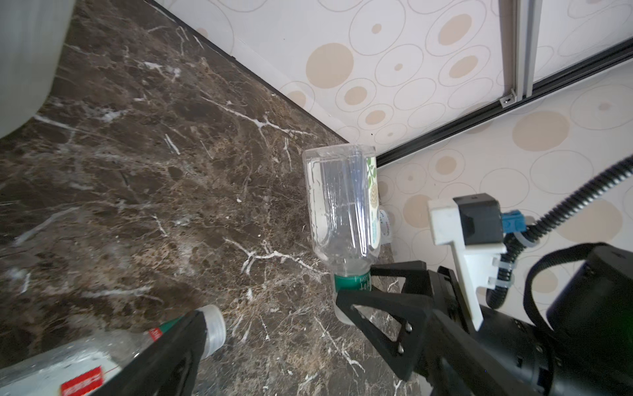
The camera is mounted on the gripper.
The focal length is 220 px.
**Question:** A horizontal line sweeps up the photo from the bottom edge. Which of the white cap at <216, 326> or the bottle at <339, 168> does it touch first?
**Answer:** the white cap

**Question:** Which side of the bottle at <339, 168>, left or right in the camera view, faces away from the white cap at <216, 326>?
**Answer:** right

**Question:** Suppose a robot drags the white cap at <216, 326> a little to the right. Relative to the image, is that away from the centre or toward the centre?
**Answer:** toward the centre

